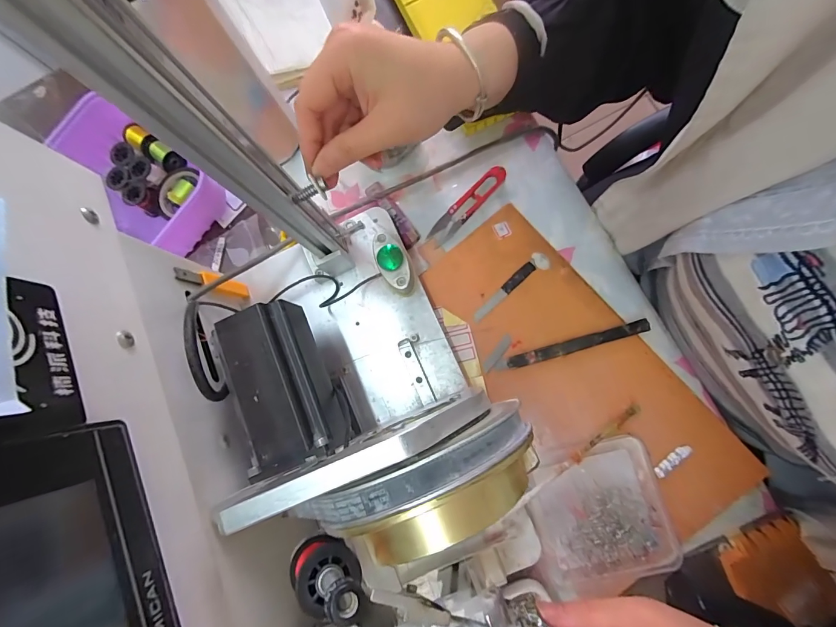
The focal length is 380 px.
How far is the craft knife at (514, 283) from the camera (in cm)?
36.4
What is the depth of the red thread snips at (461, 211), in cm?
37.9
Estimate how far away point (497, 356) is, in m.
0.355
